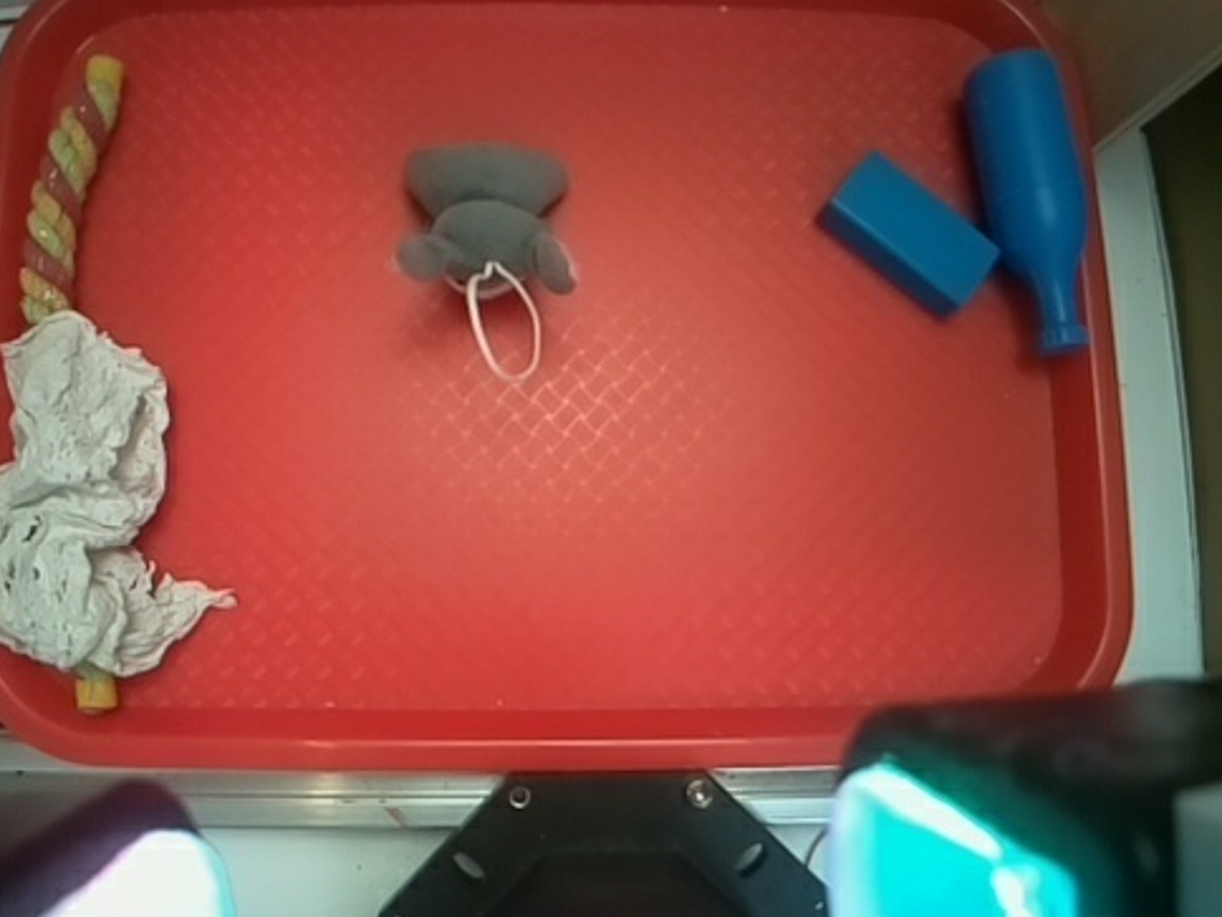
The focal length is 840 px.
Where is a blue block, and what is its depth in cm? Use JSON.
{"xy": [910, 233], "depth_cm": 30.6}
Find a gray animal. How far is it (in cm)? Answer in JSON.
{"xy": [486, 210], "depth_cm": 29.2}
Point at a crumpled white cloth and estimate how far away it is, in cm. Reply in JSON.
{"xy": [64, 511], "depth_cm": 28.4}
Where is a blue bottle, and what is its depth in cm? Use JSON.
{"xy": [1033, 190], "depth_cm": 29.5}
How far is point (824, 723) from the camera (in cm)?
29.6
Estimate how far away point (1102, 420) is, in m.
0.301
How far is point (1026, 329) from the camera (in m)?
0.318
